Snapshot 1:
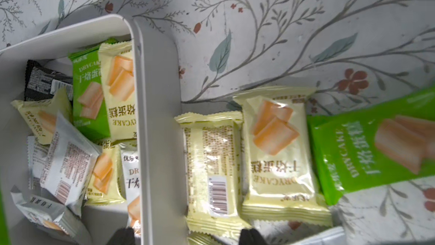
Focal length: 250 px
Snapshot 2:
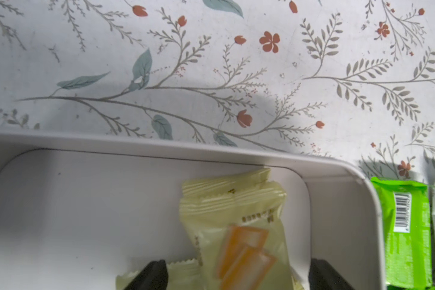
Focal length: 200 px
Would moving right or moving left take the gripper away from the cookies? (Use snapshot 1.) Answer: Left.
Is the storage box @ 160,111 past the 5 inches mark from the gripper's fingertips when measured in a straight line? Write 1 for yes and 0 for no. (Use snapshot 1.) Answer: 0
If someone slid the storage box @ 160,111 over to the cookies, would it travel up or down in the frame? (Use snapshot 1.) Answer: Down.
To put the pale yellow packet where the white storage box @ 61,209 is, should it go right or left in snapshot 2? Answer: Left.
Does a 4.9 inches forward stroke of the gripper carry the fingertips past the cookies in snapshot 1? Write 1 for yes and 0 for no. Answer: 1
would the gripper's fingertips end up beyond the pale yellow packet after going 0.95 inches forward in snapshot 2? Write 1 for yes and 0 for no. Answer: 1
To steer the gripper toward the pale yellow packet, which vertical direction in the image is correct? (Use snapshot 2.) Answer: Up.
